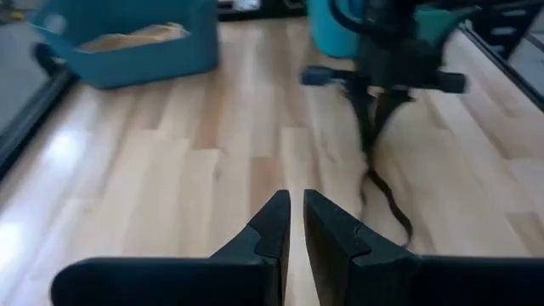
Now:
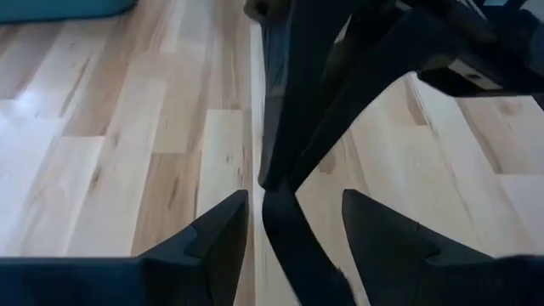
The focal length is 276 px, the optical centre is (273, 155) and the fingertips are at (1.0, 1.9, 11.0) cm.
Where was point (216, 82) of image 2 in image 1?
[284, 109]
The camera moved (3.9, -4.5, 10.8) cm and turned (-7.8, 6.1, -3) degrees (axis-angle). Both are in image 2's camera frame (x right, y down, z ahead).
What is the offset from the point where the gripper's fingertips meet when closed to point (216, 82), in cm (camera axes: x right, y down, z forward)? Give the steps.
Same point in image 1: (284, 109)
Lens distortion: small
With the camera's turn undone = (284, 109) rotated by (7.8, -6.1, 3) degrees = (258, 69)
Disparity in x = 258 - 216 = 42 px
Pixels from centre = 258 - 273 = -15 px
Depth = (focal length · move right - pixels from centre · move ahead) / disparity = (276 · 3.9 - (-15) · 10.8) / 42 = (1076.4 - (-162)) / 42 = 1238.4 / 42 = 29.5 cm
Right of the camera = (x - centre x) · depth / focal length = (216 - 273) · 29.5 / 276 = -6.1 cm
Down from the camera = (y - centre y) · depth / focal length = (82 - 155) · 29.5 / 276 = -7.8 cm
Offset = (right, down, depth) - fingertips = (-6.1, -7.8, 29.5) - (1.0, 1.9, 11.0) = (-7.1, -9.7, 18.5) cm
Between the fingers? no
